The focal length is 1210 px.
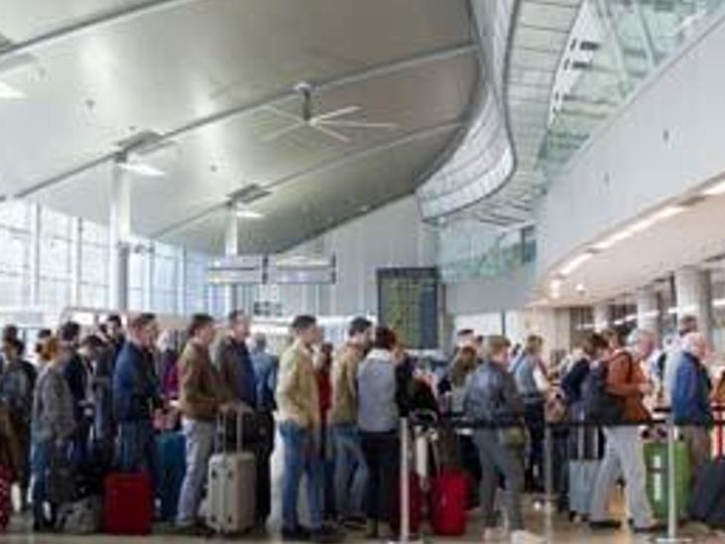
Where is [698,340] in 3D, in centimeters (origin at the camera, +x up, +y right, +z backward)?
(-54, 266, -963)

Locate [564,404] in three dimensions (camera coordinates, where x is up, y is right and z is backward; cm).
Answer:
(-121, 184, -1106)

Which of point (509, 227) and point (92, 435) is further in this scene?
point (509, 227)

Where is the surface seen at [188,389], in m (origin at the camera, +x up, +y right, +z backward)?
(-0.86, -1.27, -8.81)

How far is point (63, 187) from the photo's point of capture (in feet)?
75.2

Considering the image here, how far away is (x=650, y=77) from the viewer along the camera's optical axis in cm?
1213

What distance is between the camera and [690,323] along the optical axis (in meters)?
9.96

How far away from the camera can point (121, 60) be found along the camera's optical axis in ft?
55.2

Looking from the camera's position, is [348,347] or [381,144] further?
[381,144]

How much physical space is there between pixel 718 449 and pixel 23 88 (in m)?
10.7

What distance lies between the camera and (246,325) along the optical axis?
9.59 m

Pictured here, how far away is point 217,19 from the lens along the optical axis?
16415 millimetres

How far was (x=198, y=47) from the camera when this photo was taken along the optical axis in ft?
56.9

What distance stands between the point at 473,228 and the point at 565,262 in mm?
19323

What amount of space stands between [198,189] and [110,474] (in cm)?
1934

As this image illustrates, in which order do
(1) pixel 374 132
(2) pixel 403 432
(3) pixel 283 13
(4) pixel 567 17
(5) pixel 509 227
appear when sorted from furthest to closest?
1. (5) pixel 509 227
2. (1) pixel 374 132
3. (3) pixel 283 13
4. (4) pixel 567 17
5. (2) pixel 403 432

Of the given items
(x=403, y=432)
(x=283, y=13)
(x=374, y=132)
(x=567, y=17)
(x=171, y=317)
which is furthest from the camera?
(x=374, y=132)

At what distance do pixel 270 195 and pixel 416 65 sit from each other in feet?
35.4

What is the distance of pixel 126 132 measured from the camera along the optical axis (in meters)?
20.7

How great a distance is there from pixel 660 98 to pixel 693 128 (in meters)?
1.11

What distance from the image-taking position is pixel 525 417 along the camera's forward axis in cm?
974

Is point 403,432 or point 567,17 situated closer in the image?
point 403,432

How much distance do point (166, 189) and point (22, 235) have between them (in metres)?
3.51
